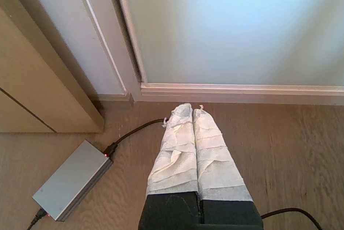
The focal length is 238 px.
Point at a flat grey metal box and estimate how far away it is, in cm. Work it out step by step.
Pixel: (71, 181)
Opposite edges: (45, 211), (101, 151)
Size in pixels = √((101 − 45)² + (211 − 151)²) = 82 px
Actual size ≈ 21.5 cm
Depth = focal length × actual size ÷ size in pixels = 238 × 21.5 ÷ 82 = 62.4 cm
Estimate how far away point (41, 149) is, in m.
0.772
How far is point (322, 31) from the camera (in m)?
0.539
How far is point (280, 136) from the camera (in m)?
0.749
